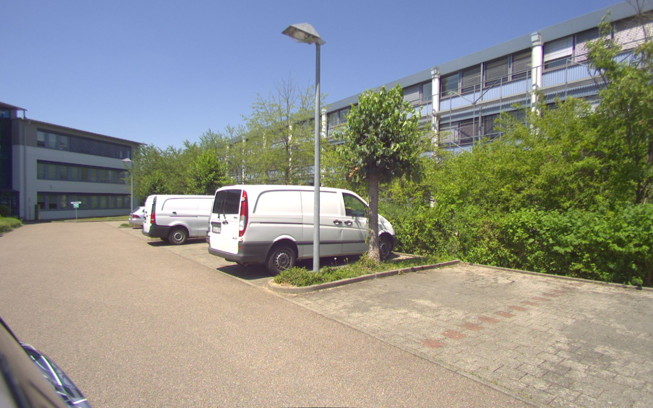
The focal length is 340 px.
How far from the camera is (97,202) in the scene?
41.8 m

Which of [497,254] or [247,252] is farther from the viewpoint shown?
[497,254]

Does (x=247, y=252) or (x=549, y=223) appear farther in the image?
(x=549, y=223)

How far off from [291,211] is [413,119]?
9.98ft

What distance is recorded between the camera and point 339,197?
8.09 m

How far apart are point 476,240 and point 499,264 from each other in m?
0.73

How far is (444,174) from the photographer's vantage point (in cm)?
1117

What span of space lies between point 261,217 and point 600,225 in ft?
20.9

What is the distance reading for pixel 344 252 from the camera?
8.05 metres

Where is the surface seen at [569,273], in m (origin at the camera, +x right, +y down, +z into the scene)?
(5.19, 1.44, 7.08)

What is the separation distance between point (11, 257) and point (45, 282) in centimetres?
549

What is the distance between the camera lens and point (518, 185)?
27.7 ft

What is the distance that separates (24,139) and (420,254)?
40.7 meters

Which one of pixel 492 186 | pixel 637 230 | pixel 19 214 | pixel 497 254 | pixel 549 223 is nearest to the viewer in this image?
pixel 637 230

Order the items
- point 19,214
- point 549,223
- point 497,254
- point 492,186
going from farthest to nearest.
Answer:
point 19,214, point 492,186, point 497,254, point 549,223

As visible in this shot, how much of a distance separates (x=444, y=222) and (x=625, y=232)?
3.83 metres

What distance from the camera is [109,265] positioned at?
8.55 metres

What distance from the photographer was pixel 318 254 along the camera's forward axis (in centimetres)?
755

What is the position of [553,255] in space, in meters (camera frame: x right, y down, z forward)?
(4.90, 1.07, 7.17)

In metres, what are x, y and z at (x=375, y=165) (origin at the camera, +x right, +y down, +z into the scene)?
(1.11, -0.73, 6.86)

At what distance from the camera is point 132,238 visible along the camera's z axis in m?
16.1

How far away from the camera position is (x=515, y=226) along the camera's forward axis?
25.1 ft
